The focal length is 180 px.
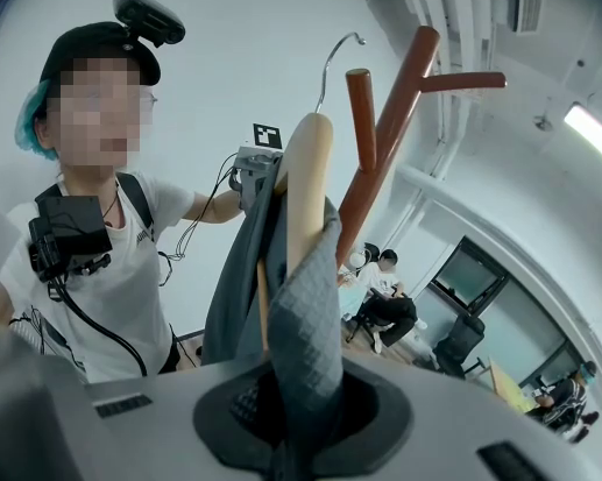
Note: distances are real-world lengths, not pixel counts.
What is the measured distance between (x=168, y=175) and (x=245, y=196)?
0.75 meters

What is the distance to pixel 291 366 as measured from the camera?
0.196 feet

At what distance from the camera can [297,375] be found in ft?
0.19

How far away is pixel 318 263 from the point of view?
7.6cm

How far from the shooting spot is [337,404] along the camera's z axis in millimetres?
57

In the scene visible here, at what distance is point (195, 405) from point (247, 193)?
288 mm

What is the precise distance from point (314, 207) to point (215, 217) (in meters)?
0.44

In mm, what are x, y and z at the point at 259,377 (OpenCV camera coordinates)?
(-19, 58, 61)

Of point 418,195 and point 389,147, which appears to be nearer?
point 389,147

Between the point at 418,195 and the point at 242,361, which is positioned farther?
the point at 418,195

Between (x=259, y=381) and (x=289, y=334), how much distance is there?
0.03 metres

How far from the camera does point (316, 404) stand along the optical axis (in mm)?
55

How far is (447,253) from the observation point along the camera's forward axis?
6.275 feet

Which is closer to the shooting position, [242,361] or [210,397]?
[210,397]

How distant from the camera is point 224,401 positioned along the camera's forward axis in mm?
45

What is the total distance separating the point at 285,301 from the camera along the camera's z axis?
6.3cm

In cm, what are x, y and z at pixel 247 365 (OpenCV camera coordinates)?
(-2.7, 6.0, 7.1)

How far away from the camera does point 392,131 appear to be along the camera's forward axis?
0.11 meters

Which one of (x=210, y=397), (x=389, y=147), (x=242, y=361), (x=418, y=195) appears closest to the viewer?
(x=210, y=397)

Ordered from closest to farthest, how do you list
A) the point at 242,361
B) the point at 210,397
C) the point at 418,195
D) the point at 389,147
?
the point at 210,397 → the point at 242,361 → the point at 389,147 → the point at 418,195

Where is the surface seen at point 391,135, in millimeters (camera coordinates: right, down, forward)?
(66, -79, 113)

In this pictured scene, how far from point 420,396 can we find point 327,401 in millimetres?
38
